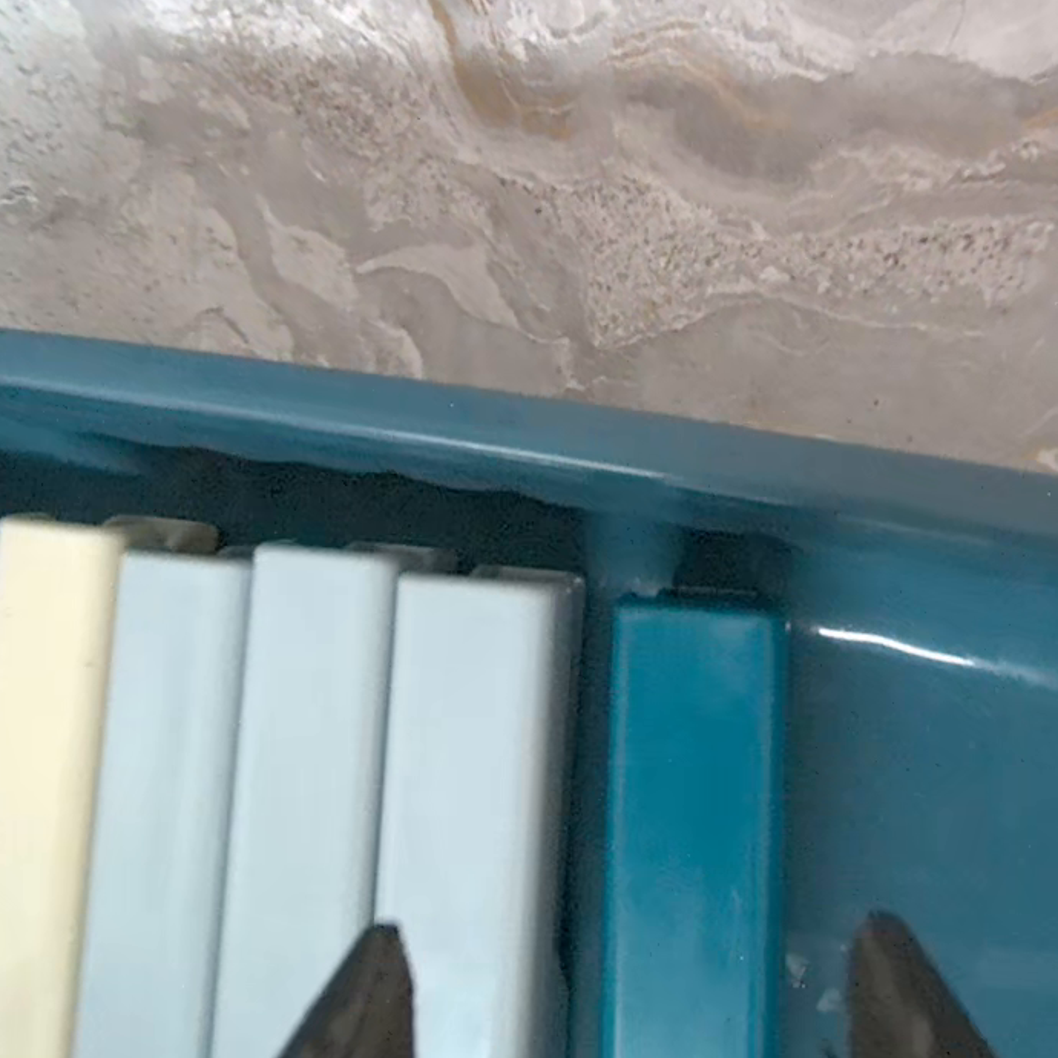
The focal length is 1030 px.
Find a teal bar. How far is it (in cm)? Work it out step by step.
Position in the image: (689, 844)
Opposite edges: (601, 964), (777, 969)
Apparent size = √((777 − 601)² + (969 − 964)²) = 176 px
True size ≈ 2.6 cm
Distance from the camera = focal length × true size / apparent size = 1030 × 2.6 / 176 = 15.2 cm
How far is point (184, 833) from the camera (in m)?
0.175
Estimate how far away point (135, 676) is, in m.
0.179
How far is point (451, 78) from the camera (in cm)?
21.4
